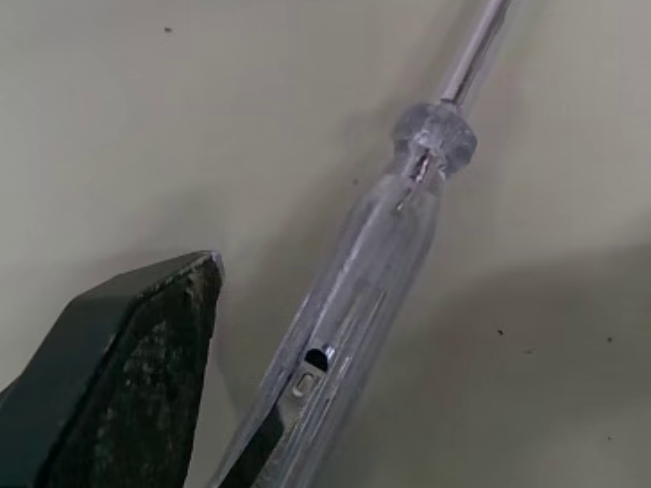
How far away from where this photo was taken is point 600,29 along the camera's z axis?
0.362 feet

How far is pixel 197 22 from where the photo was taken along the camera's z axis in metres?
0.12

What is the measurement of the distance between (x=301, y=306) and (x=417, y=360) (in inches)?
0.75

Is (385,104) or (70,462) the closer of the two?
(70,462)

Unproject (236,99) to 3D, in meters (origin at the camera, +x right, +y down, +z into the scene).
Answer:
(-0.015, -0.024, 0.120)

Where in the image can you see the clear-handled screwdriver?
(360, 311)

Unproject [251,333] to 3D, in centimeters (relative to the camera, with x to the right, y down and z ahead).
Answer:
(-1.1, 1.3, 10.9)

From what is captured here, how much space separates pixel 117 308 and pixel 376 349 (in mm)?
40

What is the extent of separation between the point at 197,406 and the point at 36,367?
0.04 meters

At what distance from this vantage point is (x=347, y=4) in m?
0.12

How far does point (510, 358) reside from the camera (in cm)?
10.4

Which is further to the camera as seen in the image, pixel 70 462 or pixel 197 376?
pixel 197 376

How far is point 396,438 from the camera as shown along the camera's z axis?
4.05 inches

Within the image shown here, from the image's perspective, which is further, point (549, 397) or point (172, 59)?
point (172, 59)

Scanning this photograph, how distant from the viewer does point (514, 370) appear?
10.3cm

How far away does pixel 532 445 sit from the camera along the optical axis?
0.10m

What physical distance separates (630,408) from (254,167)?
2.71 inches

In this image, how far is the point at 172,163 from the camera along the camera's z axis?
119 millimetres
